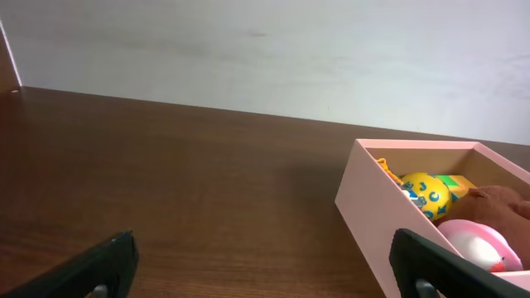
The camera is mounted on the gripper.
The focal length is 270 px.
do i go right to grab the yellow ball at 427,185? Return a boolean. True
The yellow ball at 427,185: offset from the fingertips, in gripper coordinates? 20.2 cm to the right, 11.5 cm down and 20.9 cm forward
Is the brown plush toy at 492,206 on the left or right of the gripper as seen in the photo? Right
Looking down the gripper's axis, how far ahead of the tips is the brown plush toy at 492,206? 16.2 cm
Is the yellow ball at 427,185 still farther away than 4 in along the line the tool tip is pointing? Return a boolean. True
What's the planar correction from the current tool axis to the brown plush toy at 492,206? 24.6 cm to the right and 11.0 cm down
